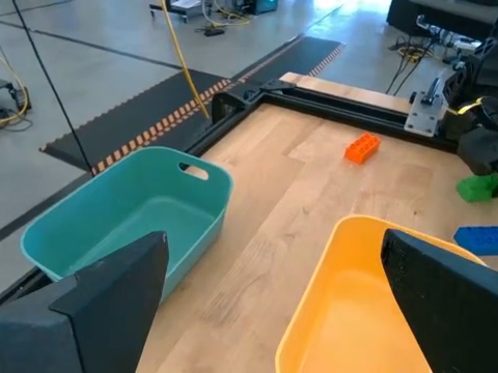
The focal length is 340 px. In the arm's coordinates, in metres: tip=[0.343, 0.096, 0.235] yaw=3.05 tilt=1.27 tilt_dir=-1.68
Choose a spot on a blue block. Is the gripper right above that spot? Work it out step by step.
Blue block: pixel (482, 239)
Where the gripper would land: below the image
Offset right in the image ≈ 0.286 m
Offset up in the image ≈ 0.209 m
Image right, in the arm's axes = (cos(yaw), sin(yaw)) = (cos(3.05), sin(3.05)) = (-0.996, 0.091)
Image up, in the arm's axes = (-sin(yaw), cos(yaw)) = (-0.091, -0.996)
Move = offset right × image right + offset up × image up = 0.286 × (-0.996, 0.091) + 0.209 × (-0.091, -0.996) = (-0.304, -0.182) m
New position = tip + move = (0.343, 0.096) + (-0.304, -0.182) = (0.039, -0.086) m
Distance to move = √((-0.304)² + (-0.182)²) = 0.354 m
Lined up (within 0.02 m)? 0.354 ≥ 0.02, so no
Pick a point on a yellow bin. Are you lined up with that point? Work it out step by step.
Yellow bin: pixel (349, 335)
Where the gripper would land: below the image
Offset right in the image ≈ 0.100 m
Offset up in the image ≈ 0.100 m
Image right, in the arm's axes = (cos(yaw), sin(yaw)) = (cos(3.05), sin(3.05)) = (-0.996, 0.091)
Image up, in the arm's axes = (-sin(yaw), cos(yaw)) = (-0.091, -0.996)
Move = offset right × image right + offset up × image up = 0.100 × (-0.996, 0.091) + 0.100 × (-0.091, -0.996) = (-0.109, -0.091) m
New position = tip + move = (0.343, 0.096) + (-0.109, -0.091) = (0.234, 0.005) m
Distance to move = √((-0.109)² + (-0.091)²) = 0.142 m
Lined up (within 0.02 m)? 0.142 ≥ 0.02, so no
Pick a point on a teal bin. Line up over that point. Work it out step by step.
Teal bin: pixel (148, 197)
Where the gripper would land: below the image
Offset right in the image ≈ -0.135 m
Offset up in the image ≈ 0.284 m
Image right, in the arm's axes = (cos(yaw), sin(yaw)) = (cos(3.05), sin(3.05)) = (-0.996, 0.091)
Image up, in the arm's axes = (-sin(yaw), cos(yaw)) = (-0.091, -0.996)
Move = offset right × image right + offset up × image up = -0.135 × (-0.996, 0.091) + 0.284 × (-0.091, -0.996) = (0.109, -0.295) m
New position = tip + move = (0.343, 0.096) + (0.109, -0.295) = (0.452, -0.199) m
Distance to move = √(0.109² + (-0.295)²) = 0.314 m
Lined up before the move (within 0.02 m)? 0.314 ≥ 0.02, so no
